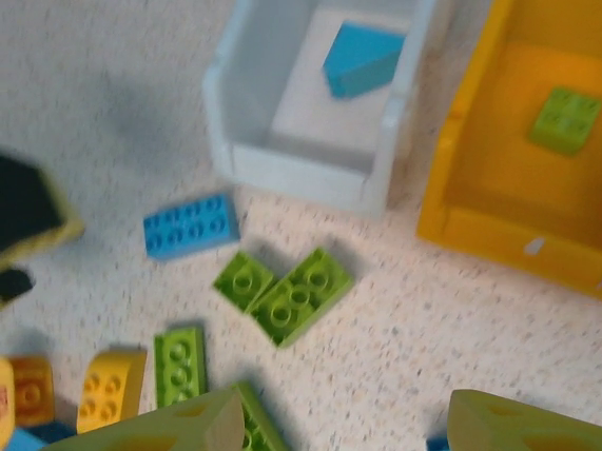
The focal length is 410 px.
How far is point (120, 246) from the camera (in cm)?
31.7
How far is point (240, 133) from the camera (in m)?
0.278
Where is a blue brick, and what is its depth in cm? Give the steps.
Position in the image: (193, 227)
Edge pixels: (145, 240), (236, 215)
Size in pixels = √((236 - 145)² + (240 - 215)²) = 94 px
Physical size ≈ 6.6 cm
Distance = focal length · physical size / size in pixels = 410 · 6.6 / 94 = 28.8 cm
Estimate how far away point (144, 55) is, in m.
0.354
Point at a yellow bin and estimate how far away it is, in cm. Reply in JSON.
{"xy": [584, 220], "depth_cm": 25.9}
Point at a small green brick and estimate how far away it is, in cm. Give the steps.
Position in the image: (565, 121)
Edge pixels: (542, 110), (589, 131)
Size in pixels = √((589 - 542)² + (131 - 110)²) = 51 px
Physical size ≈ 3.1 cm
Distance = focal length · physical size / size in pixels = 410 · 3.1 / 51 = 24.9 cm
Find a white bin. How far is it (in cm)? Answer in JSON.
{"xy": [282, 137], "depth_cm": 31.2}
